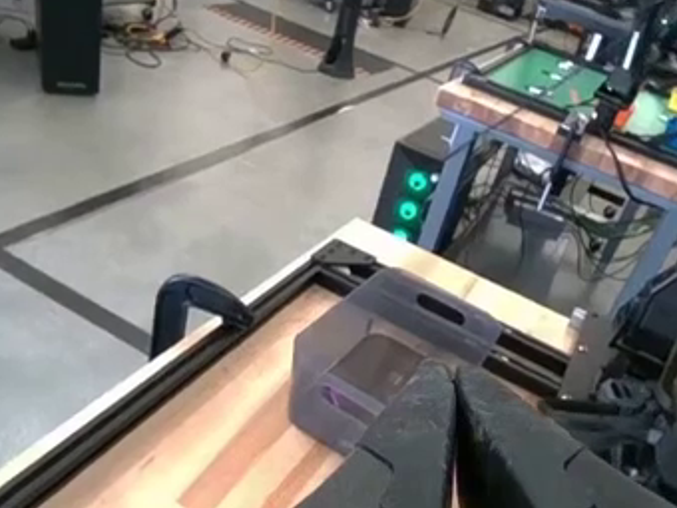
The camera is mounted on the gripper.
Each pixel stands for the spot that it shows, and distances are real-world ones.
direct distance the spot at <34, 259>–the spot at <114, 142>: 3.2 feet
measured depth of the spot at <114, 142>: 9.6 feet
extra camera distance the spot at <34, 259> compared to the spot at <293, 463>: 5.2 feet
